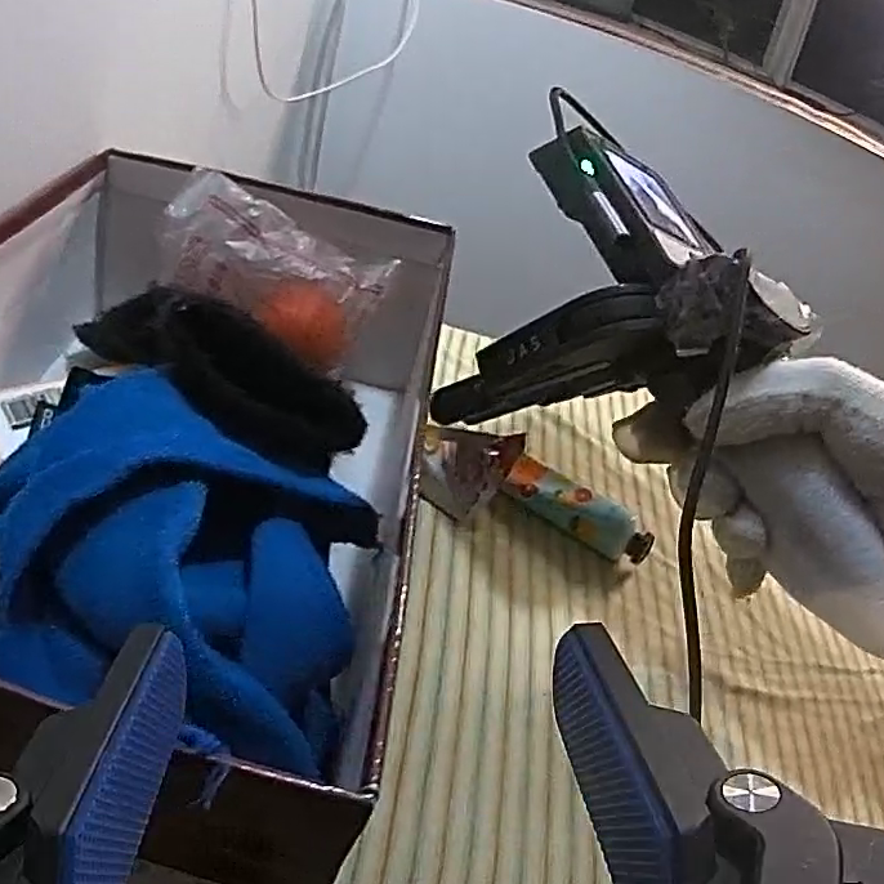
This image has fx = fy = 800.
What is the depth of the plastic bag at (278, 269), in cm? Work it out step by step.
Physical span ≈ 10.9 cm
Endpoints: (164, 213), (370, 314)
Span in pixels = √((370 - 164)² + (314 - 213)²) = 229 px
Distance = focal length × physical span / span in pixels = 800 × 10.9 / 229 = 38.1 cm
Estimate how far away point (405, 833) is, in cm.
22.8
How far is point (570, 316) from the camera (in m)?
0.282
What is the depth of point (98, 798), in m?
0.077
